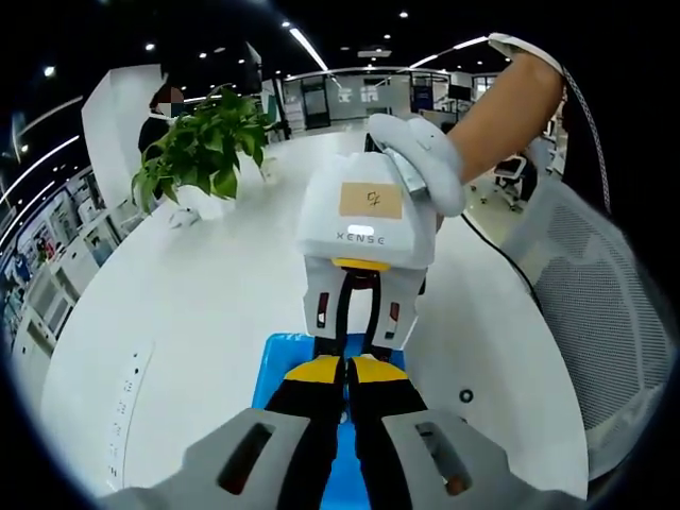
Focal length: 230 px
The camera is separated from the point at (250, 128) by 42.6 centimeters.
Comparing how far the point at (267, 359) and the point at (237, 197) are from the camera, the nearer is the point at (267, 359).
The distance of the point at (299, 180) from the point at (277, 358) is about 60.5 centimeters.
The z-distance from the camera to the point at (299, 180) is 67.7 centimeters.
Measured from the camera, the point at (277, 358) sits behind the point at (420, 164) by 8.8 centimeters.
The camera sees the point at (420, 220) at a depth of 10.3 centimeters.
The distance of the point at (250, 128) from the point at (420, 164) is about 49.0 centimeters.
